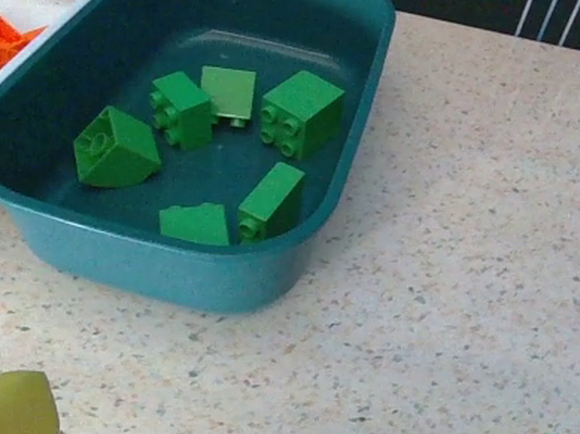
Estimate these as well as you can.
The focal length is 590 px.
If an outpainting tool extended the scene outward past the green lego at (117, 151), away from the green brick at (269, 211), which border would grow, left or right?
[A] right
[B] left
B
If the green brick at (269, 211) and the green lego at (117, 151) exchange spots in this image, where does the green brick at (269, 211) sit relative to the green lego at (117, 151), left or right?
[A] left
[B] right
A
